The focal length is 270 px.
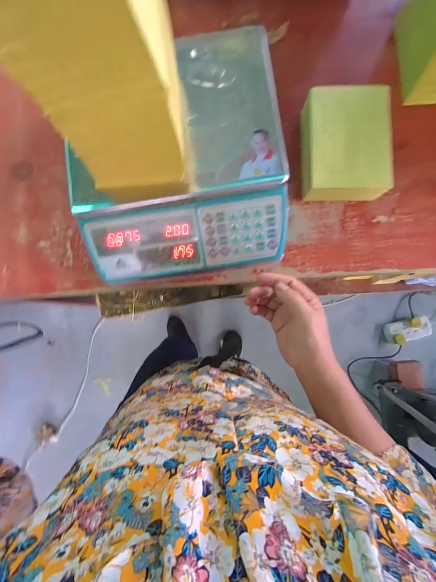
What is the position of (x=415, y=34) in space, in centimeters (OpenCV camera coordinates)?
(31.2, -40.5, 42.0)

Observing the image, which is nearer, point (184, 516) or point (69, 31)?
point (184, 516)

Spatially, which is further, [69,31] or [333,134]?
[333,134]

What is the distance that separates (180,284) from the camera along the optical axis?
44.8 centimetres

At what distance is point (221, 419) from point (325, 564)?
0.373ft

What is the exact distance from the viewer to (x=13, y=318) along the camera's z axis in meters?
1.144

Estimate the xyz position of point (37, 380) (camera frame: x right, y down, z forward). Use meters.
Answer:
(-0.802, 0.396, 1.180)

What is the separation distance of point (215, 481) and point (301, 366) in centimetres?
19.9

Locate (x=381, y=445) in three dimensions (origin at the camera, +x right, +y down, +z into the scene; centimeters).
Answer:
(19.4, 18.3, 31.5)

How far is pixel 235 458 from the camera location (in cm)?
18.2

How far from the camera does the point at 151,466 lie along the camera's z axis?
19.3 cm

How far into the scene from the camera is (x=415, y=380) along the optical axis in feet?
3.572

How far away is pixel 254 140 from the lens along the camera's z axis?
1.172ft

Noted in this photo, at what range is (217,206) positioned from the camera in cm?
37.6

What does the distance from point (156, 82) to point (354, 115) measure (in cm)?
31.3

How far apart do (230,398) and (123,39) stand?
335 millimetres

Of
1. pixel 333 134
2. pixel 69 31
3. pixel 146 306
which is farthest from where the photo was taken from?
pixel 146 306

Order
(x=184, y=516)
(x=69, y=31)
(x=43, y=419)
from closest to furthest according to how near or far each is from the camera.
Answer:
(x=184, y=516) < (x=69, y=31) < (x=43, y=419)

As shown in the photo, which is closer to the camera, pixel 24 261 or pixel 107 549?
pixel 107 549

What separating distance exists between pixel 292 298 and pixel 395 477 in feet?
0.626

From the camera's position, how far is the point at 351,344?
134.2 centimetres

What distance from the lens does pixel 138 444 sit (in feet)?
0.695

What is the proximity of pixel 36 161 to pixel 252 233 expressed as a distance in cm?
42.4
